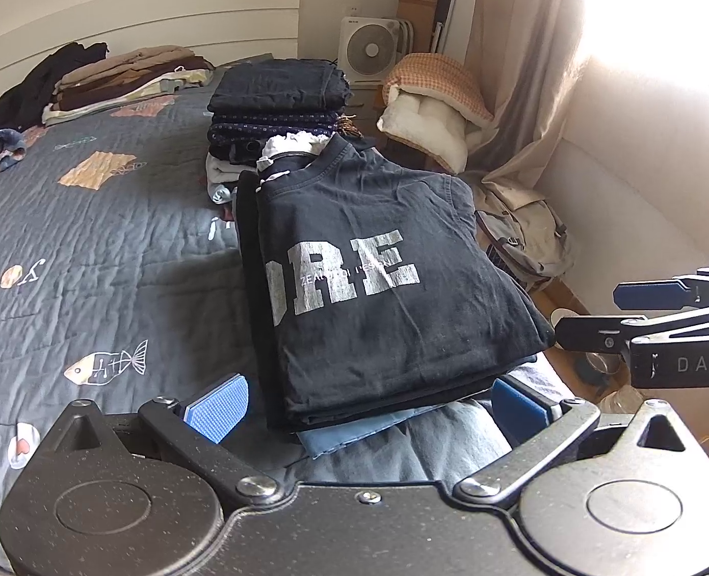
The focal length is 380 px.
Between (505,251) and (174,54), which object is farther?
(174,54)

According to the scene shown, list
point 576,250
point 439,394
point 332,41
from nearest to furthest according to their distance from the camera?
point 439,394 → point 576,250 → point 332,41

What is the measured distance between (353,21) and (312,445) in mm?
2047

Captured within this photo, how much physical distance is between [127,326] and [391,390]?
1.390ft

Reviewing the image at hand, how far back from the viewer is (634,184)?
96.4 centimetres

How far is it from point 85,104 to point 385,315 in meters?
1.61

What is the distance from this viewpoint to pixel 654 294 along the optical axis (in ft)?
0.74

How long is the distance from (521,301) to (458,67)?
155.0 centimetres

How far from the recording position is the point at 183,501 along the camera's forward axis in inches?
2.19

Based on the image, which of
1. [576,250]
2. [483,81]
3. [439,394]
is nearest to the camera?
[439,394]

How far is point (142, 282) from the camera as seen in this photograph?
58.5cm

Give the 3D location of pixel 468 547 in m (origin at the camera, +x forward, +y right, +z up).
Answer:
(0.048, 0.017, -0.041)

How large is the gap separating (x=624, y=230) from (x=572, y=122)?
0.45 metres

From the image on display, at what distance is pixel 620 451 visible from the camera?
0.07m

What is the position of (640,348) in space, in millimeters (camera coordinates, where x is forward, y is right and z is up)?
(156, 148, -32)

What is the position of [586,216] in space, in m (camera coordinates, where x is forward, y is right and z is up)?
(1.211, 0.860, 0.266)

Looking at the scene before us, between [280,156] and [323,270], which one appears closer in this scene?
[323,270]

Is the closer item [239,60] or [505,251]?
[505,251]

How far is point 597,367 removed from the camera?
1150 millimetres

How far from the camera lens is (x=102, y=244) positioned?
0.65m

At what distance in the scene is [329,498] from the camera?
2.44 inches

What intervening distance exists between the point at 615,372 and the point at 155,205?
1483mm

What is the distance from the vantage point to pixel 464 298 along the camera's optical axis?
388 millimetres
